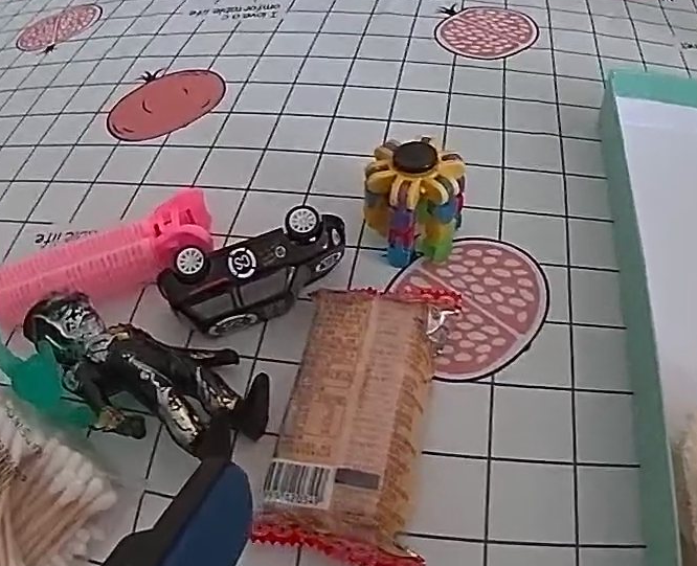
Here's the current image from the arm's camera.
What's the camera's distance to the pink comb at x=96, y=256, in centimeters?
Depth: 24.8 centimeters.

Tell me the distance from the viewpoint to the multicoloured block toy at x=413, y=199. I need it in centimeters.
Roughly 23.3 centimeters.

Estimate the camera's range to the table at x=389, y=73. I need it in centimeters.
35.1 centimeters from the camera.

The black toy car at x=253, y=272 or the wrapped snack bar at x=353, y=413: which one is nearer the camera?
The wrapped snack bar is closer.

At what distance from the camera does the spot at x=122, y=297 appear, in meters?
Roughly 0.263 meters.

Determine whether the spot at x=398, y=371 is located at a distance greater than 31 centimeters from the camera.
No.

